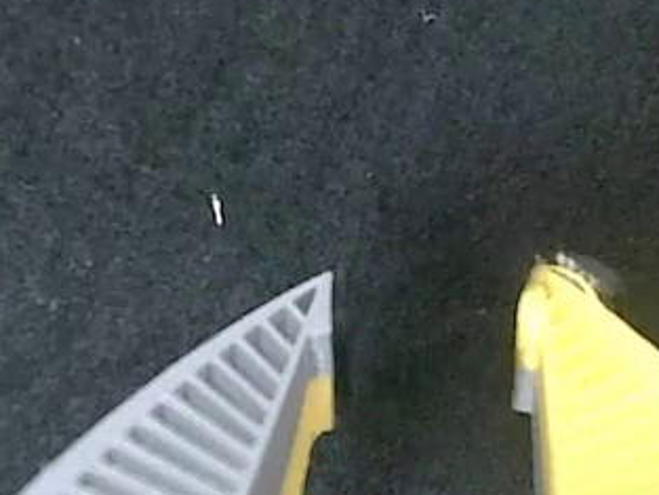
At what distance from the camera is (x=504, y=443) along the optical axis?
14.8cm

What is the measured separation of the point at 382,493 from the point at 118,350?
4.5 cm

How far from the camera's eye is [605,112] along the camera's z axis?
0.463ft

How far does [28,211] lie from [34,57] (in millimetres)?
22

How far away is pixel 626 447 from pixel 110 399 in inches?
3.19

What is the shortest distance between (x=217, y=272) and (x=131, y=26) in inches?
1.51

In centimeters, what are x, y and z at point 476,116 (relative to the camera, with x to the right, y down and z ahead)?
(2.2, -1.9, 14.1)

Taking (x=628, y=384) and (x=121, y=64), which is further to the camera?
(x=121, y=64)

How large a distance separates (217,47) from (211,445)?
0.064 metres

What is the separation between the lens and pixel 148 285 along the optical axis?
14.6cm

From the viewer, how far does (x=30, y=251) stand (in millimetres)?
145

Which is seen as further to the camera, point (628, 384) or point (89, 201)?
point (89, 201)

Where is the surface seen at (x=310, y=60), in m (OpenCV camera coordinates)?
(-0.003, -0.028, 0.140)

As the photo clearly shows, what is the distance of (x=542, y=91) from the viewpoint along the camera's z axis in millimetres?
141

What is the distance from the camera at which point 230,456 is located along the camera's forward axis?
3.90 inches

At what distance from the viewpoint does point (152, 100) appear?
0.142 meters

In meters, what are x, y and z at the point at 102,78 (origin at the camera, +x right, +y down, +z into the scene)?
(-0.033, -0.025, 0.141)

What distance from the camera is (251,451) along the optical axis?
0.328ft

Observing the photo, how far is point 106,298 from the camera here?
146 mm

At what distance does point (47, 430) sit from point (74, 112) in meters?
0.047

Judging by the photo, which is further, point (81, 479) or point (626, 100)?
point (626, 100)
